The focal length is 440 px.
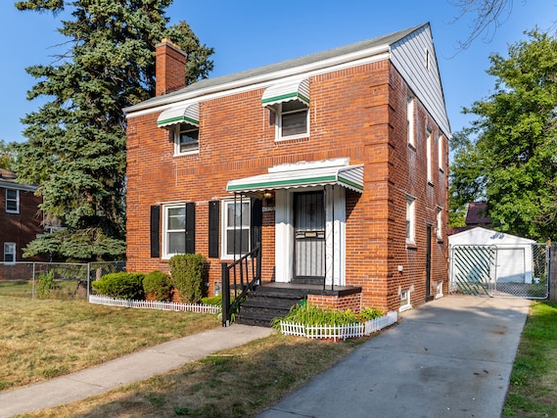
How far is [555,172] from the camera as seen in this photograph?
21.7 metres

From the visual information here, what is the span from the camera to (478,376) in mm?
5803

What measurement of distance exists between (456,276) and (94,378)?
16312 mm

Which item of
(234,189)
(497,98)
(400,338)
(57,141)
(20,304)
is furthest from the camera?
(497,98)

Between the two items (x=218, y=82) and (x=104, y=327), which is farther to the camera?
(x=218, y=82)

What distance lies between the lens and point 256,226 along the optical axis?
10985 mm

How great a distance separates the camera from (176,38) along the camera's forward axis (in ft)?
65.6

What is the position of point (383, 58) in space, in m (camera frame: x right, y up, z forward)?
(2.29, 3.30, 9.64)

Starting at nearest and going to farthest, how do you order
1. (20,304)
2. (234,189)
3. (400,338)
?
(400,338) → (234,189) → (20,304)

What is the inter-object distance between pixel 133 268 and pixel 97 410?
9.36 meters

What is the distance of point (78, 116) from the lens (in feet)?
56.9

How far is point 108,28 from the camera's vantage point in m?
19.6

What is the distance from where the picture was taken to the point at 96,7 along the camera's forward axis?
61.9 ft

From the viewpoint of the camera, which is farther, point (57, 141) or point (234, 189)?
point (57, 141)

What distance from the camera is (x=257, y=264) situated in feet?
35.1

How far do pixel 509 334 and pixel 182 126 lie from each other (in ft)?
32.1

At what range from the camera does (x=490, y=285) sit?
69.3 ft

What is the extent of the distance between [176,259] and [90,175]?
756 centimetres

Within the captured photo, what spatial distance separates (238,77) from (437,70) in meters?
6.88

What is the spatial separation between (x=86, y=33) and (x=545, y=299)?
2126 cm

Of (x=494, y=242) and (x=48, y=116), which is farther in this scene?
(x=494, y=242)

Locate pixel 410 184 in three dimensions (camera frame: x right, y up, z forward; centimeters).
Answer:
(345, 64, 1149)

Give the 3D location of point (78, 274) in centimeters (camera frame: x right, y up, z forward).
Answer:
(-711, -233, 1548)
